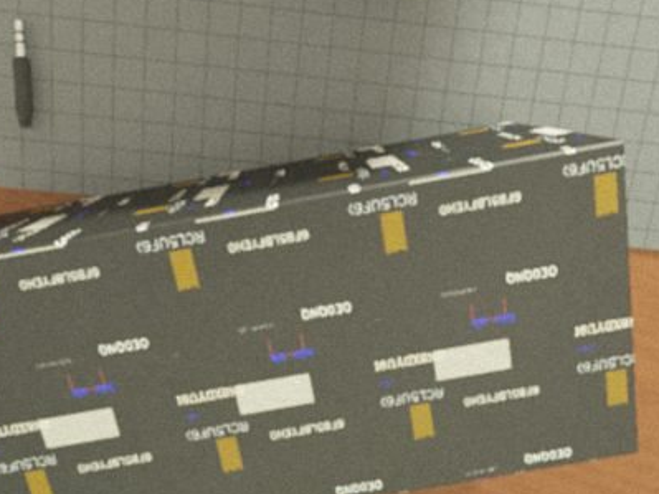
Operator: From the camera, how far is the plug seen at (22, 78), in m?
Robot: Approximately 0.246 m.
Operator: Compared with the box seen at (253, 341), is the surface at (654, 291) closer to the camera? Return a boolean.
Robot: false
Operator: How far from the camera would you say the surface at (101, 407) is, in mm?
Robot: Its depth is about 181 mm.
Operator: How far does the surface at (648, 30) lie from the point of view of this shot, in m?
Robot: Around 0.257 m.
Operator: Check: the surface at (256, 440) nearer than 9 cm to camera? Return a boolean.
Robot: false
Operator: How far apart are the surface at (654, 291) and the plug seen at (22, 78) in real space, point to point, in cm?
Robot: Approximately 28.0 cm.
